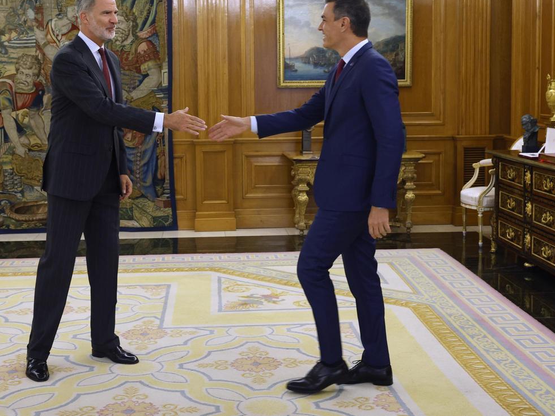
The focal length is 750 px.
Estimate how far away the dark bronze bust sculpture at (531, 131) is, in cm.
594.1
